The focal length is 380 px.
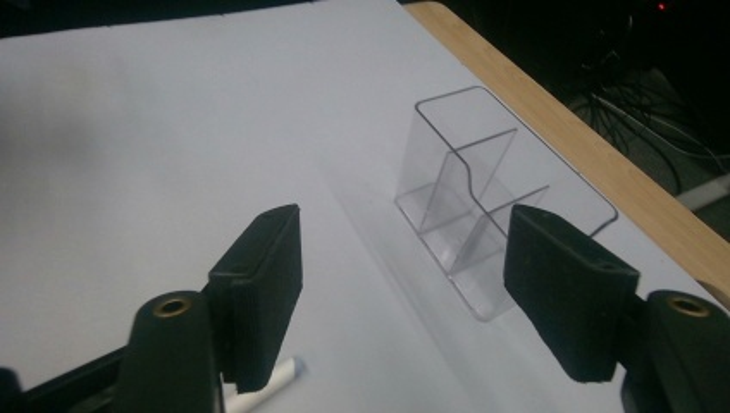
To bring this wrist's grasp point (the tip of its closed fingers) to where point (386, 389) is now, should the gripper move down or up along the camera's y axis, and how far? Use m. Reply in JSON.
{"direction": "down", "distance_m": 0.109}

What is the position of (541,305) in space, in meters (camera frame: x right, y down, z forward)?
(0.040, 0.022, 0.083)

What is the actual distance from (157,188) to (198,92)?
0.431 feet

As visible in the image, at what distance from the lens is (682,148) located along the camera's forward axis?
1.519 m

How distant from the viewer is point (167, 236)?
28.3 centimetres

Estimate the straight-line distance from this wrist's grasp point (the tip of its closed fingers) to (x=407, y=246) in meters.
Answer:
0.193

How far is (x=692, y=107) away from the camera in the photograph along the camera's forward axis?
1455 millimetres

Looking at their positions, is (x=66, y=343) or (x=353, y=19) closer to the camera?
(x=66, y=343)

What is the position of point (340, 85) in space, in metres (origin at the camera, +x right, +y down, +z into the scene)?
(-0.028, -0.137, 0.423)

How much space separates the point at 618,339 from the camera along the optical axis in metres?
0.068

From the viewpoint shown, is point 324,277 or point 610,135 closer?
point 324,277

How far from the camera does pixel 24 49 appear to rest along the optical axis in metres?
0.395

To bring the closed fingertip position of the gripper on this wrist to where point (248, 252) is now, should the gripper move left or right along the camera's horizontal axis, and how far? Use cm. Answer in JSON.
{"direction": "left", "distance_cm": 3.2}

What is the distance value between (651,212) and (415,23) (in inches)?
14.79

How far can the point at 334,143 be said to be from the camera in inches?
14.38

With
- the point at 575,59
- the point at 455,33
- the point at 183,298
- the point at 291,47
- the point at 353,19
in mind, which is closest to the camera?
the point at 183,298

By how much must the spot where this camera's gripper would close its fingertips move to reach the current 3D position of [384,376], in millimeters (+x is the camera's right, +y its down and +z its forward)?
(4, 103, 128)

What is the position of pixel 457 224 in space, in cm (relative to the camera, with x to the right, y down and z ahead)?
(6.3, 1.3, 25.5)

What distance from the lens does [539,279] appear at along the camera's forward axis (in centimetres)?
8.4

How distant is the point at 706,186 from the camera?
1316 mm

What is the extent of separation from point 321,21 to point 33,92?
329 millimetres

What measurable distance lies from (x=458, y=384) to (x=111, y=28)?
20.69 inches

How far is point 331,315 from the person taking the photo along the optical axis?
0.261 meters

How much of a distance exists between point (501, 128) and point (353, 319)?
168 millimetres

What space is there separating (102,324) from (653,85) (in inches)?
89.92

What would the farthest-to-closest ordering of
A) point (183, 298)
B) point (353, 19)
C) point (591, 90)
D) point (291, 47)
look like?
point (591, 90), point (353, 19), point (291, 47), point (183, 298)

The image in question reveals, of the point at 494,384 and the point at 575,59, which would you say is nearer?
the point at 494,384
